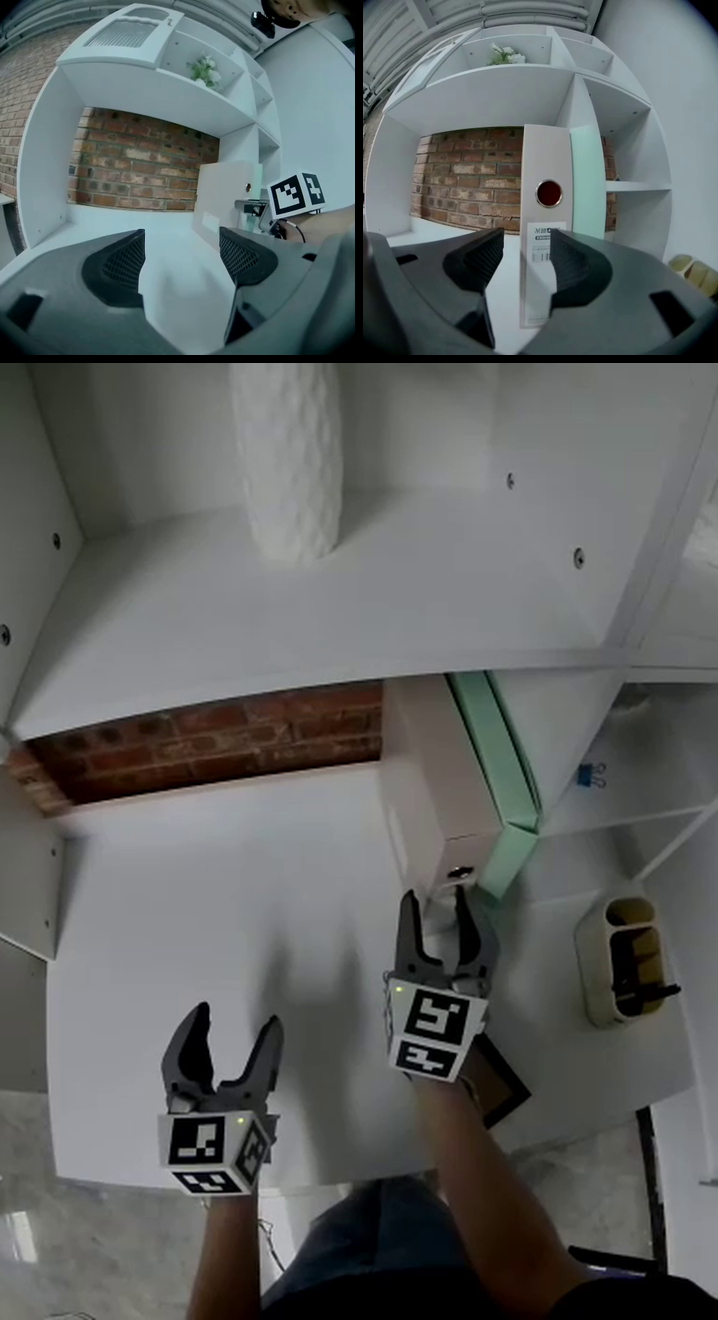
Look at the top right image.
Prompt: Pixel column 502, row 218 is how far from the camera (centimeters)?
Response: 39.9 centimeters.

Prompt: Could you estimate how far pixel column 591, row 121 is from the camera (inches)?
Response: 6.4 inches.

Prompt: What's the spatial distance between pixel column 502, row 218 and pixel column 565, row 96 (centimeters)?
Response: 48.6 centimeters.

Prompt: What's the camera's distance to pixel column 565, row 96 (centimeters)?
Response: 25.4 centimeters.

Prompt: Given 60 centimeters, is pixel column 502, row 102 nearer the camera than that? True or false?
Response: True.

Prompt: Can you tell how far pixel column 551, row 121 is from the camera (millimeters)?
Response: 372 millimeters.

